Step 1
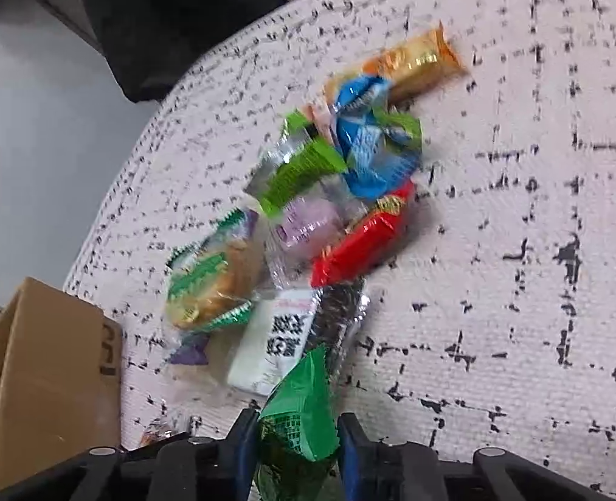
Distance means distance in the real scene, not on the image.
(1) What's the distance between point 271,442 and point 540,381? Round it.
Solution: It comes to 9 centimeters.
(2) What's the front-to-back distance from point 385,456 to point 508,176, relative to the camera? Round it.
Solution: I'd say 10 centimeters.
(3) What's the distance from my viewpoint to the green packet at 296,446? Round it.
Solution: Somewhere near 12 centimeters.
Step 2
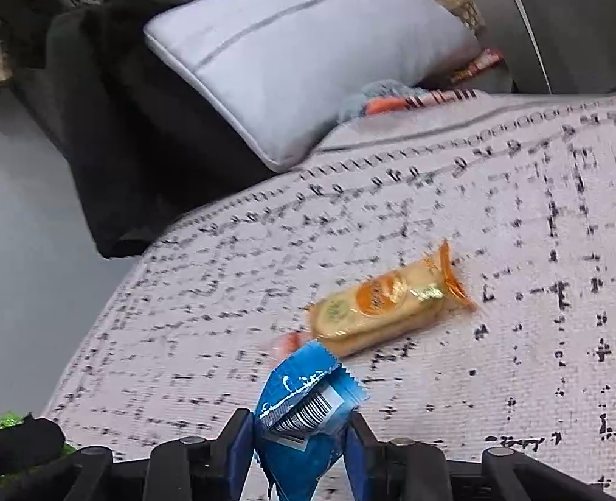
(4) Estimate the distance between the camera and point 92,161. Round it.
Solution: About 53 centimeters.
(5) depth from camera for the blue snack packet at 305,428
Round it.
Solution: The depth is 12 centimeters.
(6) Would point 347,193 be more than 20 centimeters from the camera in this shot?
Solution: yes
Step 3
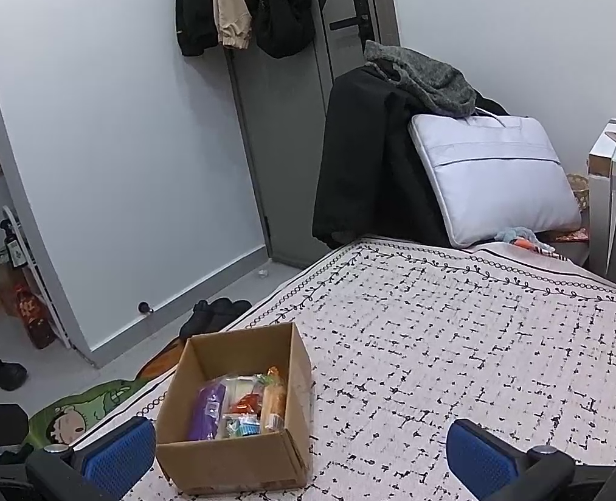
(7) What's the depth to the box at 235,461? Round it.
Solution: The camera is 42 centimeters from the box at 235,461.
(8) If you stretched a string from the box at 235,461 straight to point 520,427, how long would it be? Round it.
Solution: The distance is about 32 centimeters.
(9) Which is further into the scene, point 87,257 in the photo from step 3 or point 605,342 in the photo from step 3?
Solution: Point 87,257 in the photo from step 3 is the more distant one.
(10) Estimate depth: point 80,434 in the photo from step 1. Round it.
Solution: Point 80,434 in the photo from step 1 sits about 25 centimeters away.
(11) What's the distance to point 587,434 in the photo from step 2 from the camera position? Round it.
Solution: About 14 centimeters from the camera.
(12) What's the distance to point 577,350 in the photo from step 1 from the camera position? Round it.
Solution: It's roughly 13 centimeters from the lens.
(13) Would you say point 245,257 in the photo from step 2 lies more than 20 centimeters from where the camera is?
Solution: yes
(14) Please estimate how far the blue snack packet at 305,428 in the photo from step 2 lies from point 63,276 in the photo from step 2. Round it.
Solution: It comes to 145 centimeters.
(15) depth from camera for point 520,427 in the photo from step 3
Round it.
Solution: The camera is 44 centimeters from point 520,427 in the photo from step 3.
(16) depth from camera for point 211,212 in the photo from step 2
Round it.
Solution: That's 52 centimeters.
